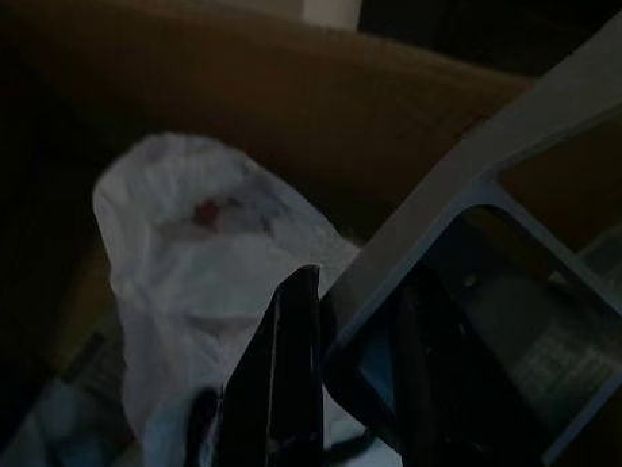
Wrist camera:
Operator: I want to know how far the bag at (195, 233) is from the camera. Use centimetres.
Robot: 27.3 centimetres
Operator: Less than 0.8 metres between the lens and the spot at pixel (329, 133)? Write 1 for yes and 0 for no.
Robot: 1
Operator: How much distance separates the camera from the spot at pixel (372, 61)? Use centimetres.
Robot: 28.2 centimetres
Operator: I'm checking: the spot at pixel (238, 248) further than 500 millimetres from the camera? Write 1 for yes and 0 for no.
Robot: 0
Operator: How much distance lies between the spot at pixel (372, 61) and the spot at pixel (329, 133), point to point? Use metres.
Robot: 0.059 metres
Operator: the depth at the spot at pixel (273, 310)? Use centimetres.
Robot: 9.5 centimetres
